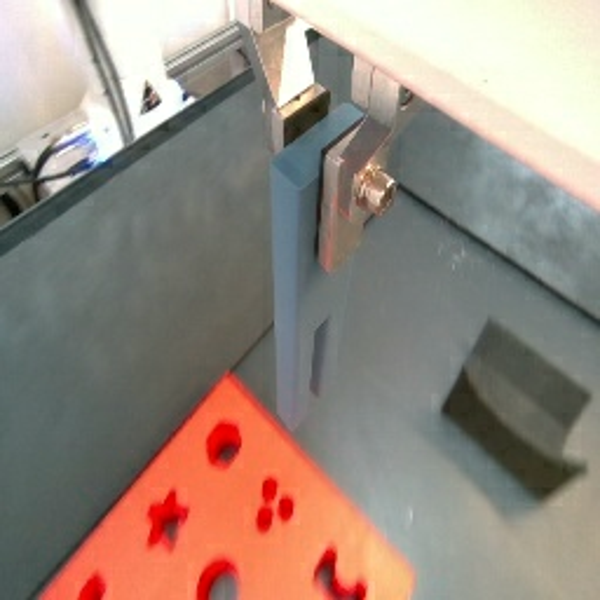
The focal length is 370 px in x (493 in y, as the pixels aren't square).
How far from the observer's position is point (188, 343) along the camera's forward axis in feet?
1.378

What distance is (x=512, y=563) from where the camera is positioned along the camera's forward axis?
35.5 cm

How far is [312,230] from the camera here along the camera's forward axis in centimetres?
14.0

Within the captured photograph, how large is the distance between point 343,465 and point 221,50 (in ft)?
2.844

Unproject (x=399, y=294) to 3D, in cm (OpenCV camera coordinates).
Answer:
(14.9, -0.9, 51.2)

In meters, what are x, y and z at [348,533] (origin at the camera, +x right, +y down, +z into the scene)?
(0.049, 0.153, 0.322)

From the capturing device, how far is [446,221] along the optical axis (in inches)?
22.83

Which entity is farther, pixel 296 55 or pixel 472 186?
pixel 472 186

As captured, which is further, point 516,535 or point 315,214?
point 516,535

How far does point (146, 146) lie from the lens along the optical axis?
0.396m

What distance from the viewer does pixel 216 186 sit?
43.6 cm

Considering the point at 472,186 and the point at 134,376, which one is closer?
the point at 134,376

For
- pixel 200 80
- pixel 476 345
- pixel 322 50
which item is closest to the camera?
pixel 476 345

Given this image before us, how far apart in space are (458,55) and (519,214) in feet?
1.793

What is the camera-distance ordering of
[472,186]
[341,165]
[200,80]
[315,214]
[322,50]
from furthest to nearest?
[200,80]
[472,186]
[322,50]
[315,214]
[341,165]

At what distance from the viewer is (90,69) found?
479 millimetres

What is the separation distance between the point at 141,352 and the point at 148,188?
0.132 m

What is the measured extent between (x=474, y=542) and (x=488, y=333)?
0.183m

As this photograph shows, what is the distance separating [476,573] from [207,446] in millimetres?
278

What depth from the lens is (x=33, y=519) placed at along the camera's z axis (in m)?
0.340

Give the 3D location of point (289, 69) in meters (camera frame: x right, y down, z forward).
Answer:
(-0.001, -0.059, 0.122)

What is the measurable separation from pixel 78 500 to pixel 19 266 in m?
0.178

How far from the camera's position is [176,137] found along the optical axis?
0.410 meters
